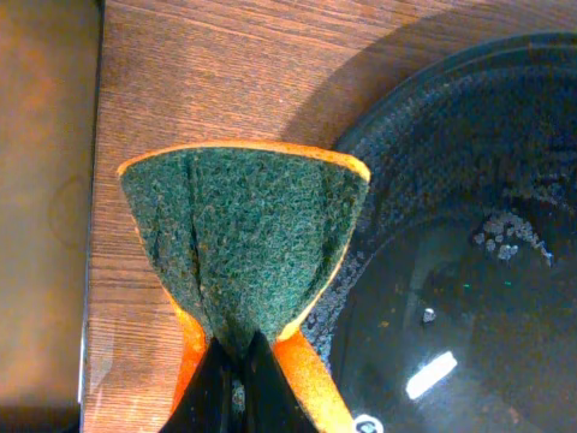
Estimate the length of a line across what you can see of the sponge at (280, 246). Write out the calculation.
Physical span: about 4.7 cm
Endpoints: (160, 277), (352, 229)
Span in the image = sqrt((352 - 160)^2 + (277 - 229)^2) = 198 px
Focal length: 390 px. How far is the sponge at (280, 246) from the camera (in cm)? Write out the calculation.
Distance from the camera = focal length * physical span / span in the image = 390 * 4.7 / 198 = 9.3 cm
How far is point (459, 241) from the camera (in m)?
0.257
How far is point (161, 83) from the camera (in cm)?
21.8
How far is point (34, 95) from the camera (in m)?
0.207
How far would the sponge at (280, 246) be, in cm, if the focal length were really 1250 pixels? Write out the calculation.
Distance from the camera = focal length * physical span / span in the image = 1250 * 4.7 / 198 = 29.7 cm
